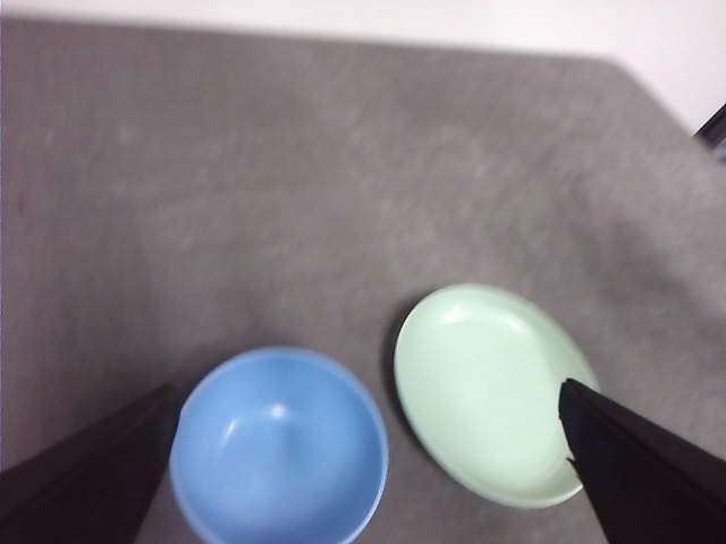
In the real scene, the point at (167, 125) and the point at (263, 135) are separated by 4 inches, point to point.
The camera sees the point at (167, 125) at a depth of 21 inches.
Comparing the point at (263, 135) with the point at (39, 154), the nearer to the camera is the point at (39, 154).
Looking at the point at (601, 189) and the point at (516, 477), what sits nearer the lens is the point at (516, 477).
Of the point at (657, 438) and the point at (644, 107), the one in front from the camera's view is the point at (657, 438).
